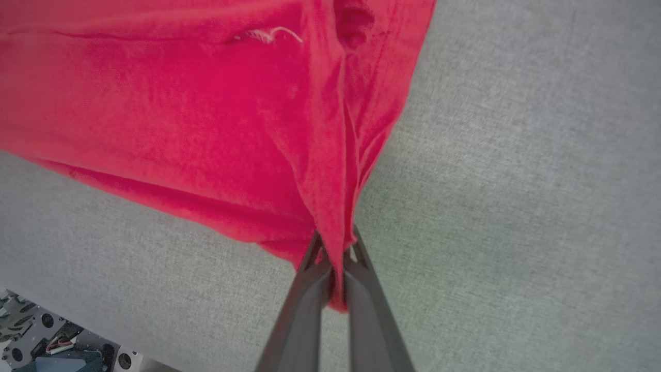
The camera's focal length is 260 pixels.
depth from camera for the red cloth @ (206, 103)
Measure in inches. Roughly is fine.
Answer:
Looks like 5 inches.
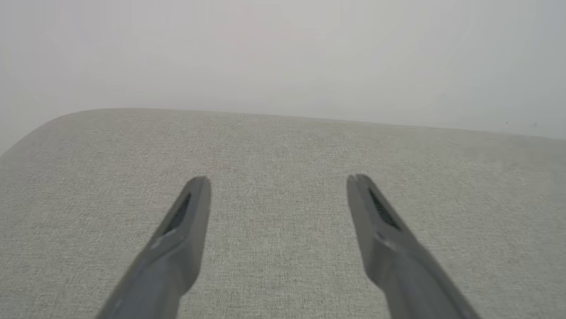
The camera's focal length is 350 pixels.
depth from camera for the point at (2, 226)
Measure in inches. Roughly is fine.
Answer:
Looks like 10 inches.
